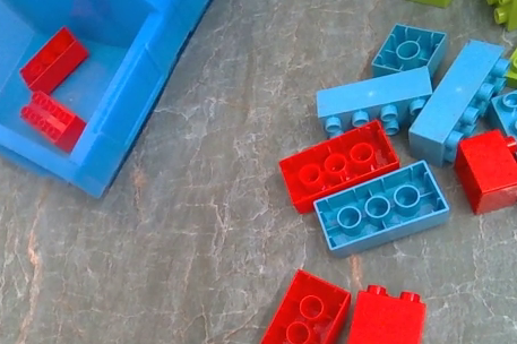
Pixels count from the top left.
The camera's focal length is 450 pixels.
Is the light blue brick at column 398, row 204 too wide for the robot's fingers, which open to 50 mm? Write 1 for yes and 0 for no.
0
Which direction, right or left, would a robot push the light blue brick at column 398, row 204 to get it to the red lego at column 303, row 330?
left
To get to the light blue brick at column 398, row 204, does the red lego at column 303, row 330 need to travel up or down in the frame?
up
